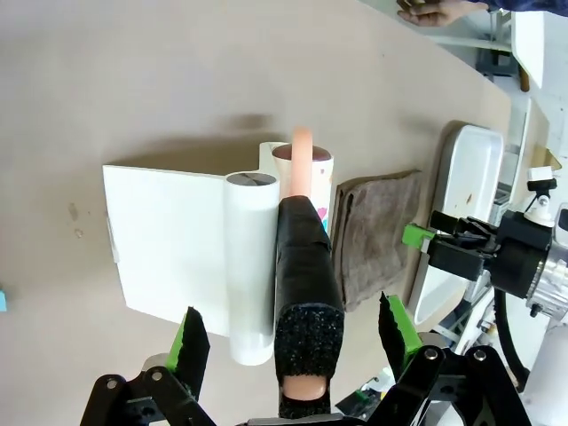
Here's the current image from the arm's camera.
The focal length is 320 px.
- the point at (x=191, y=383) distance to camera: 10 centimeters
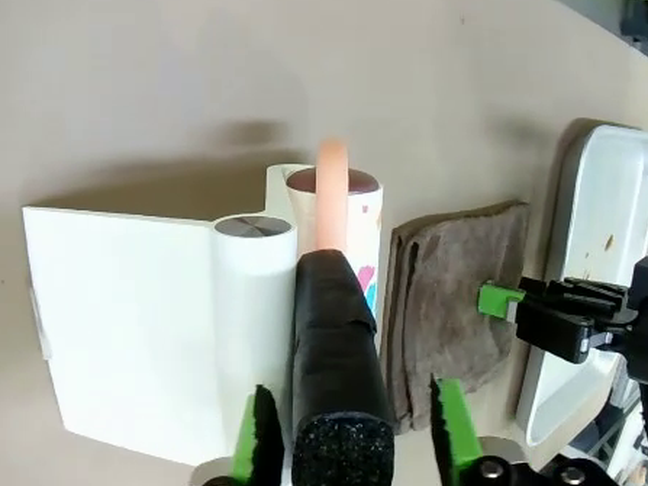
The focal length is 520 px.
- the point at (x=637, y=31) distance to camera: 310 centimeters
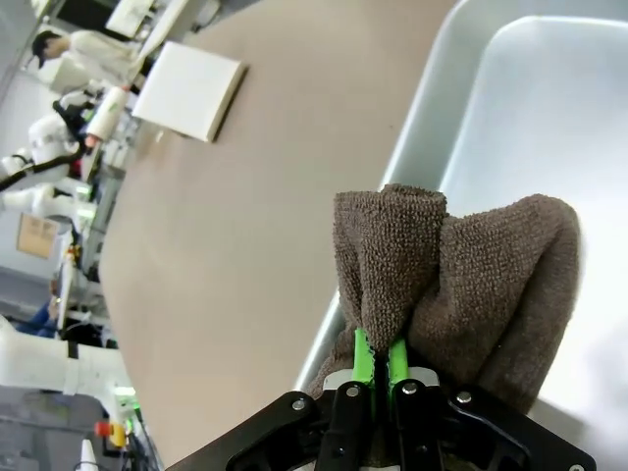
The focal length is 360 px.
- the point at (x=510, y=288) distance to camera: 10 centimeters
